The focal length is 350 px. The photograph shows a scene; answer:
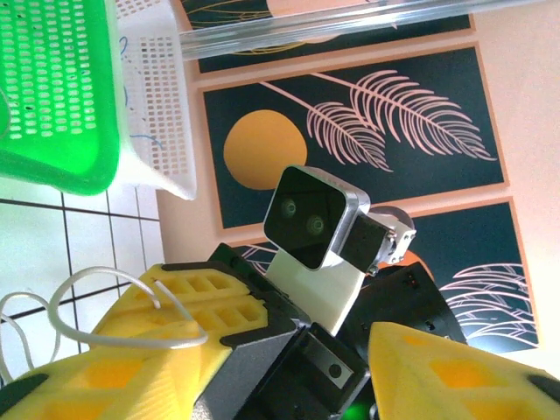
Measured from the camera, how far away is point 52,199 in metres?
0.36

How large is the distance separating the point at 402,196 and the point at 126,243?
21.50 inches

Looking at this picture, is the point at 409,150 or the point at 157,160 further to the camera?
the point at 409,150

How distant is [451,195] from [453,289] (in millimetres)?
197

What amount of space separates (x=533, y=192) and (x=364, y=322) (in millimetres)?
713

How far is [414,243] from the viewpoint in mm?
728

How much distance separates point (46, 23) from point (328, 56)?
1.905ft

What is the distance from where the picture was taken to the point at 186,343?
0.08m

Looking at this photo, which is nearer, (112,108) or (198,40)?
(112,108)

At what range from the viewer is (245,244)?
73.8 cm

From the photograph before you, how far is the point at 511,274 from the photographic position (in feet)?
2.35

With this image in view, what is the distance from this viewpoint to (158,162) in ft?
1.85

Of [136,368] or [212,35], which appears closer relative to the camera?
[136,368]

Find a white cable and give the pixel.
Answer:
(131,341)

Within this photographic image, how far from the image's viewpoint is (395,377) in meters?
0.07

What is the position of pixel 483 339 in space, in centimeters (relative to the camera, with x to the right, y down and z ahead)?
(42.4, 26.3, 70.8)

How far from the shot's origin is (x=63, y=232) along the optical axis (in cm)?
37.3

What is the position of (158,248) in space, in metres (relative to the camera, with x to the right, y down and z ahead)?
(-0.224, 0.069, 0.648)
